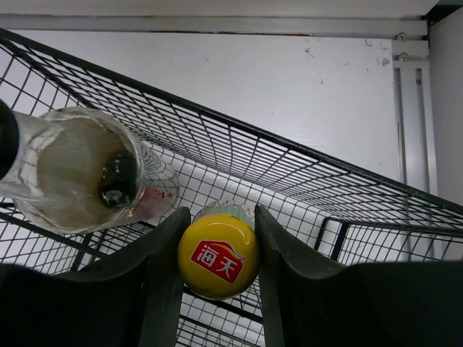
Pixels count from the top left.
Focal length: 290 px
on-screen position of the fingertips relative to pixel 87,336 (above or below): Above.
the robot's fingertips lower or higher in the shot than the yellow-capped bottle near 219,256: Higher.
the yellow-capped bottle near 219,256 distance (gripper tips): 41 millimetres.
